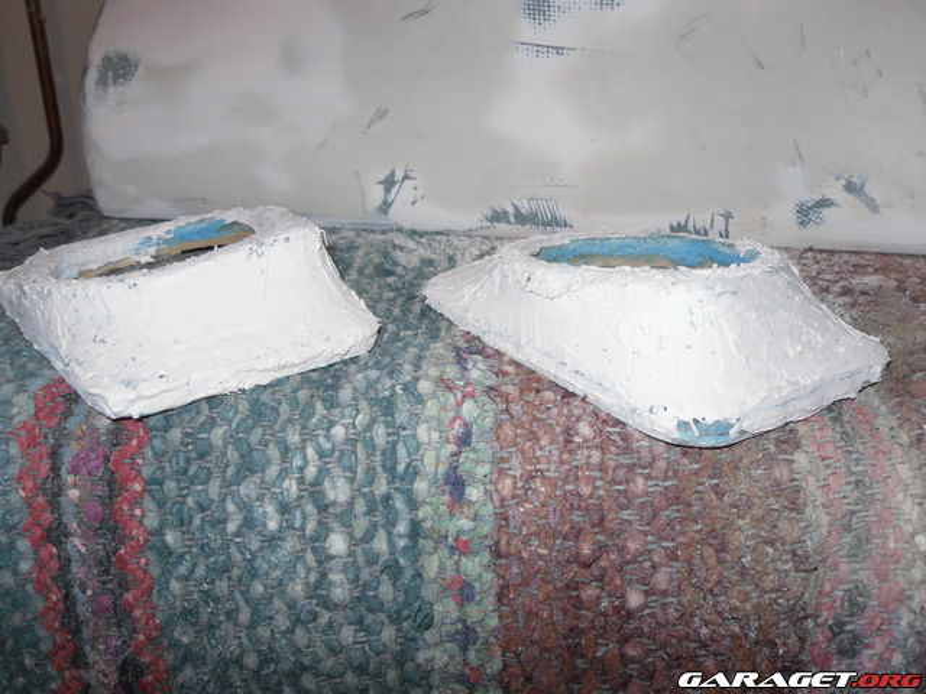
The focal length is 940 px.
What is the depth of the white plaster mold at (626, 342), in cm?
58.5
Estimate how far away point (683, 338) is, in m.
0.550
